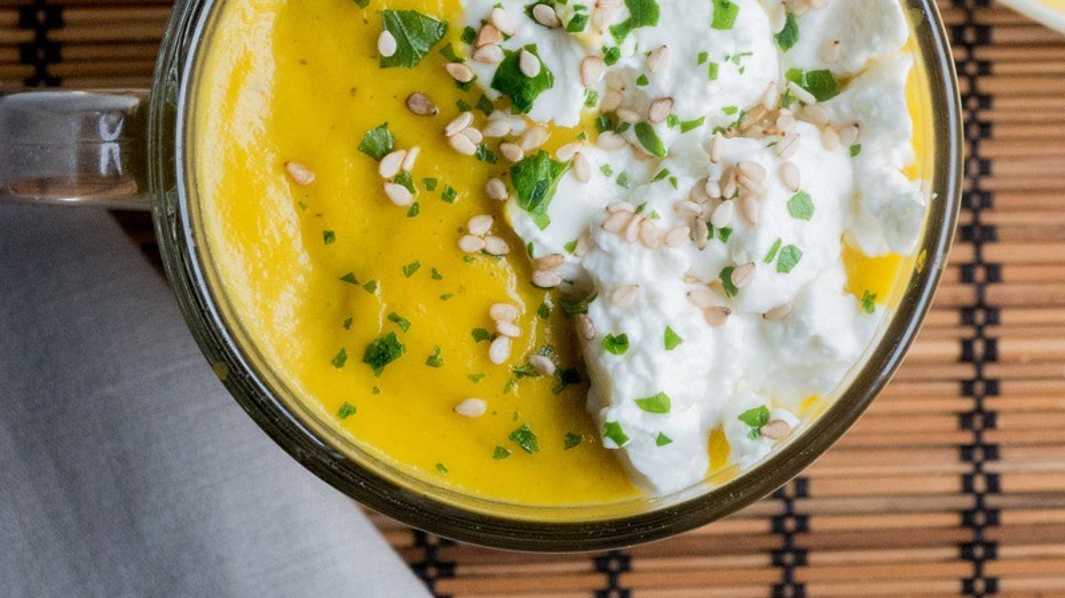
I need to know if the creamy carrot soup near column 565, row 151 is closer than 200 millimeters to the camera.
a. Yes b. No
b.
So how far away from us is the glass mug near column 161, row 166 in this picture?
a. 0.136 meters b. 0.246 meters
b.
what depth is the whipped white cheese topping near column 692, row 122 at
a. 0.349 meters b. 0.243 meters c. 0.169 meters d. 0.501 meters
b.
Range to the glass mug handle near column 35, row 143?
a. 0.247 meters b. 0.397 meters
a.
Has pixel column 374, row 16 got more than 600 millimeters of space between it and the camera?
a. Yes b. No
b.
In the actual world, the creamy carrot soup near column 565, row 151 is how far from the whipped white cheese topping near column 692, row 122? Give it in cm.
1.5 centimeters
